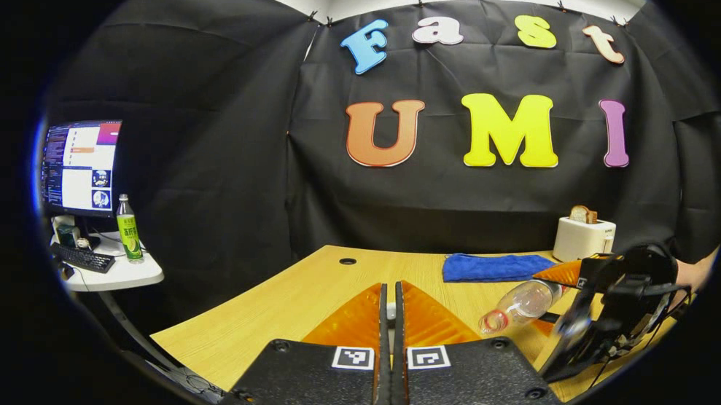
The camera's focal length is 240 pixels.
Which is the closer of the two, pixel [366, 180] or the wooden table at [279, 304]?
wooden table at [279, 304]
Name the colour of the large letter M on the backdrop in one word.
Yellow
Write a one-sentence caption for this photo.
A gripper faces a tabletop with a bottle, a folded cloth and a toaster in front of a backdrop with decorative letters.
Any idea how far the blue cloth at [497, 266] is from pixel [366, 180]? [centimeters] Digits only.
55.2
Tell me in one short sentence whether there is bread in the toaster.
Yes, bread is sticking out of the top of the toaster.
